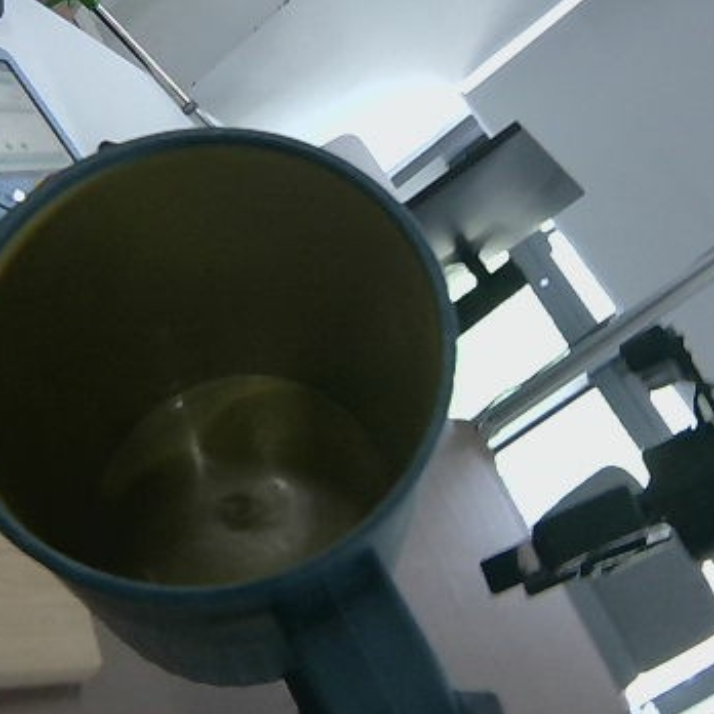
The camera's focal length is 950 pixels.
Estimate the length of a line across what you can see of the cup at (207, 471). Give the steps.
Physical size: about 8.9 cm
Edges: (171, 134), (231, 683)
Size in the image = sqrt((231 - 171)^2 + (683 - 134)^2) = 552 px
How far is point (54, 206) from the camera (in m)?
0.15
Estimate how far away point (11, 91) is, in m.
1.06
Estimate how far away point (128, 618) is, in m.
0.12
